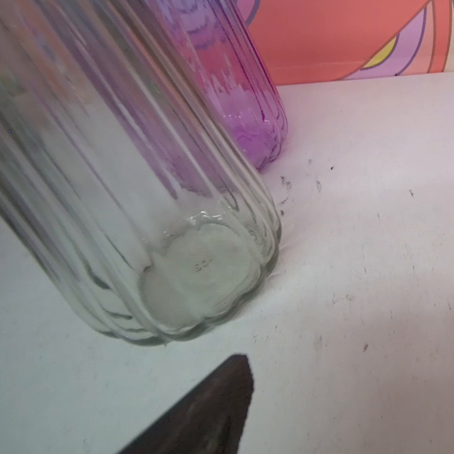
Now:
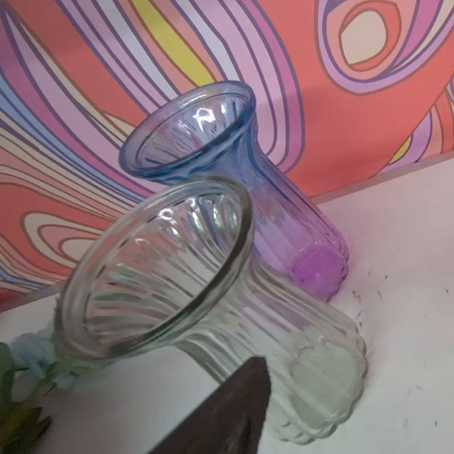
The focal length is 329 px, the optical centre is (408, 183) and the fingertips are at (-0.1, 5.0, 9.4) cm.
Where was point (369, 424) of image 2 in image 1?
[261, 335]
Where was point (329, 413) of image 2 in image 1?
[199, 307]
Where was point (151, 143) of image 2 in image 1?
out of view
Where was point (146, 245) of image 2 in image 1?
out of view
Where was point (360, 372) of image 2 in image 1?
[263, 259]
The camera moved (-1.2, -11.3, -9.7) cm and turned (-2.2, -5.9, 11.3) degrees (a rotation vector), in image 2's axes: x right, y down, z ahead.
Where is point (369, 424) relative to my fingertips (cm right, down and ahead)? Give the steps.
Match in image 1: (261, 335)
Lens distortion: small, but non-square pixels can throw off triangulation
Depth by eye ≈ 28.6 cm
Right of the camera ≈ -3.3 cm
Down from the camera ≈ 19.7 cm
Offset = (right, down, depth) - fingertips = (-3.3, 19.7, 28.6) - (-0.1, 5.0, 9.4) = (-3.2, 14.7, 19.2) cm
Between the fingers? no
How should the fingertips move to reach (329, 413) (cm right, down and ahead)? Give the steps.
Match in image 1: (199, 307)
Lens distortion: small, but non-square pixels can throw off triangulation
Depth by eye ≈ 28.2 cm
Right of the camera ≈ -6.7 cm
Down from the camera ≈ 18.4 cm
Offset = (right, down, depth) - fingertips = (-6.7, 18.4, 28.2) - (-0.1, 5.0, 9.4) = (-6.6, 13.4, 18.8) cm
Between the fingers? no
